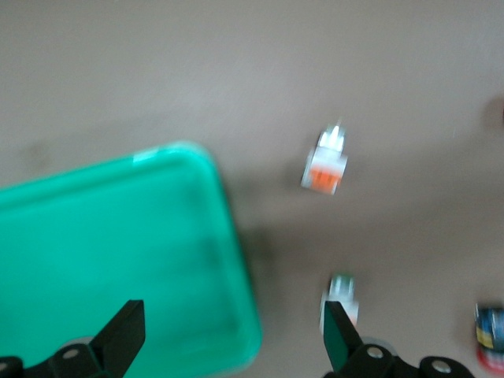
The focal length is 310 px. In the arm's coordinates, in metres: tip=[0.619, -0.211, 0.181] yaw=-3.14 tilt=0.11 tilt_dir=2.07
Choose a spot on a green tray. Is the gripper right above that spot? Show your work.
Green tray: at (98, 236)
Going straight down, the gripper lands at: (236, 214)
Offset right in the image: about -0.159 m
Offset up in the image: about -0.020 m
Image right, in the arm's axes = (cos(yaw), sin(yaw)) = (cos(-3.14), sin(-3.14)) = (-1.000, -0.002)
Image up, in the arm's axes = (-sin(yaw), cos(yaw)) = (0.002, -1.000)
Move = offset right * image right + offset up * image up = -0.159 * (-1.000, -0.002) + (-0.020) * (0.002, -1.000) = (0.159, 0.020) m
Target = tip + move = (0.619, -0.211) + (0.159, 0.020) = (0.778, -0.191) m
Distance to move = sqrt(0.159^2 + 0.020^2) = 0.160 m
Lined up (within 0.02 m)? 0.160 >= 0.02, so no
